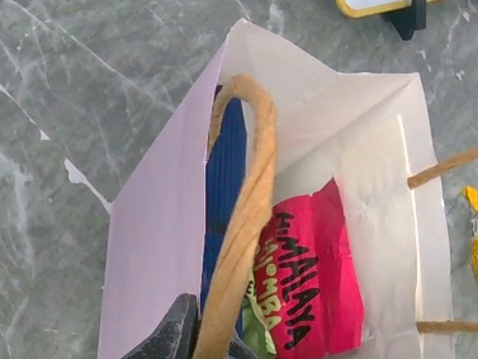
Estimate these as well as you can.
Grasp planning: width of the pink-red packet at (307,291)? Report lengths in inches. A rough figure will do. That'd be about 2in.
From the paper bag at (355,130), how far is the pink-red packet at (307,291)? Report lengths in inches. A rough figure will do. About 3in.
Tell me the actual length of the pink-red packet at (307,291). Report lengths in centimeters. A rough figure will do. 7cm.
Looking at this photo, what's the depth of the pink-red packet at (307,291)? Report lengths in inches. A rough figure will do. Maybe 9in.
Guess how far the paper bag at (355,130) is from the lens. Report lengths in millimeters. It's roughly 220mm from the lens.
